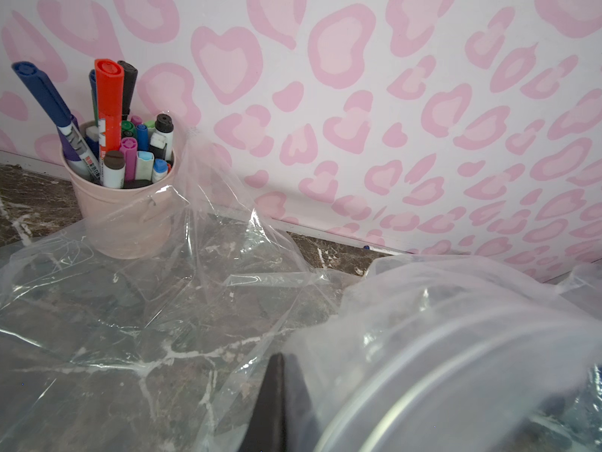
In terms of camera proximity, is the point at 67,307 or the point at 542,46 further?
the point at 542,46

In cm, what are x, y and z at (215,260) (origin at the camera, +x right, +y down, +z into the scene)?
(-11.9, 4.4, 33.9)

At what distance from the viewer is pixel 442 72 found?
300mm

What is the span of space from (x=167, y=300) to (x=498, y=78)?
1.504ft

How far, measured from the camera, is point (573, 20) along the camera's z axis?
0.909 ft

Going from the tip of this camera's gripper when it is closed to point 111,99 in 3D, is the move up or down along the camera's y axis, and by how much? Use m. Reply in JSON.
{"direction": "up", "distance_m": 0.131}

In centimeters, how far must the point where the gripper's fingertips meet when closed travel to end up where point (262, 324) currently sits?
23.7

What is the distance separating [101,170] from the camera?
20.7 cm

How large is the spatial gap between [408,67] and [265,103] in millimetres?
167

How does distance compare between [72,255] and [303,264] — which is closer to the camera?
[72,255]

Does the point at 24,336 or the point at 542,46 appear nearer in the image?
the point at 24,336

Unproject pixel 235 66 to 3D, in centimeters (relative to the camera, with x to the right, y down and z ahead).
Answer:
(-7.2, -16.2, 27.0)

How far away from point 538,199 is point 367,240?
11.70 inches

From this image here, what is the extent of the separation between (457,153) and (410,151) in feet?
0.239

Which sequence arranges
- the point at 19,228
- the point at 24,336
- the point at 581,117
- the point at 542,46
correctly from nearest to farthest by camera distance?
1. the point at 24,336
2. the point at 19,228
3. the point at 542,46
4. the point at 581,117

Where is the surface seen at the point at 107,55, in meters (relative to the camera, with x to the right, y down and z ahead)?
(-0.201, -0.166, 0.248)

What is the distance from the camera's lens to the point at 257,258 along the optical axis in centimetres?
37.0

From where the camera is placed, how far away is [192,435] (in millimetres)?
232

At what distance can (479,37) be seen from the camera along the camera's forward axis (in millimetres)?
279

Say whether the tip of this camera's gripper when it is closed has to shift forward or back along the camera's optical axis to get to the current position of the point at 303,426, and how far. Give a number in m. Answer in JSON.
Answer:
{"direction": "back", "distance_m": 0.032}

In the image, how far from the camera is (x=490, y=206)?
47.6 cm

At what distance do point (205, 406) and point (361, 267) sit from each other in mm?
304

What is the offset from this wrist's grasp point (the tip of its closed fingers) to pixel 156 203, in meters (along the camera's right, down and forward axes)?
(-0.136, -0.071, 0.144)

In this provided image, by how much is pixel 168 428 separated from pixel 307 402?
23.6 centimetres

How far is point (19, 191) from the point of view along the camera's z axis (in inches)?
10.89

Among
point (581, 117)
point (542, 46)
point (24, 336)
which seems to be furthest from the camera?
point (581, 117)

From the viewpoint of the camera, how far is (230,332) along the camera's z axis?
297 millimetres
